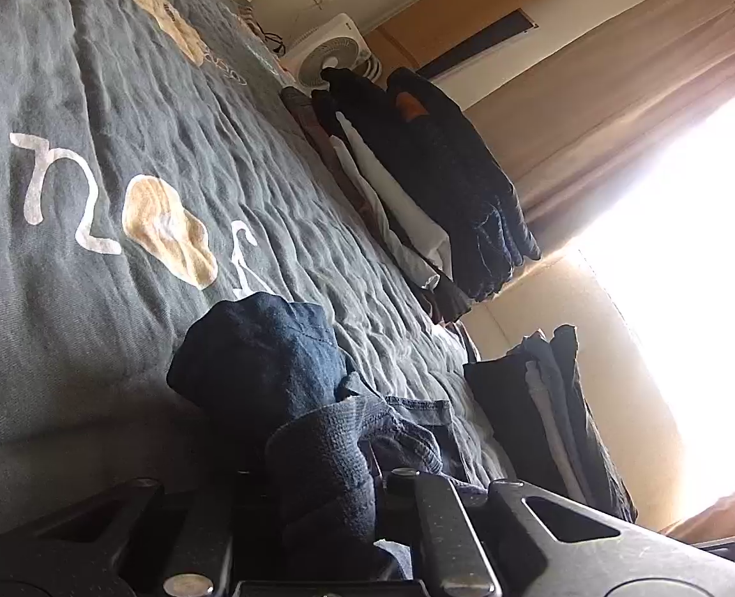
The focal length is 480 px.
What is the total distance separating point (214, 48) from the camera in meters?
0.553

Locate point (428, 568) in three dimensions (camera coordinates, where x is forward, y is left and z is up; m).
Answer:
(0.067, -0.010, -0.042)

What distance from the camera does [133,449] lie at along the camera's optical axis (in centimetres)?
10.0

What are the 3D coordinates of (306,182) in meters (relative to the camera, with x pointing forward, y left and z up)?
(0.471, 0.060, 0.117)

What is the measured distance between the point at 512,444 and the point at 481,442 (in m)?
0.149

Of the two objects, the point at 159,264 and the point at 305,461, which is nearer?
the point at 305,461

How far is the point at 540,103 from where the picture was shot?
161.2 centimetres

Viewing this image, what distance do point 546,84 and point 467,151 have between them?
49.99 inches

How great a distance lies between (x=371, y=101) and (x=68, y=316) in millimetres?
751

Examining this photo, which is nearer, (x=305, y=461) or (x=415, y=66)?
(x=305, y=461)

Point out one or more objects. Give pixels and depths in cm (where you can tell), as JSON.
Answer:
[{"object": "fan", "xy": [330, 50], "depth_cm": 158.0}, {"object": "bright window", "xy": [700, 270]}, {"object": "rack", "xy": [445, 181], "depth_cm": 65.5}]

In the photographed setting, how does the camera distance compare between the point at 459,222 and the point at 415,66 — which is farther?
the point at 415,66

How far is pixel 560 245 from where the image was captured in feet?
4.816

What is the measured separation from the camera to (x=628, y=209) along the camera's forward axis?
1478 mm

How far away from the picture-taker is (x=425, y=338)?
529 mm

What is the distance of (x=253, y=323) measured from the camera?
0.115 m

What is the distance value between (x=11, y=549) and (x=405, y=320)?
453 mm

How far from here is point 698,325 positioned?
1.361 m
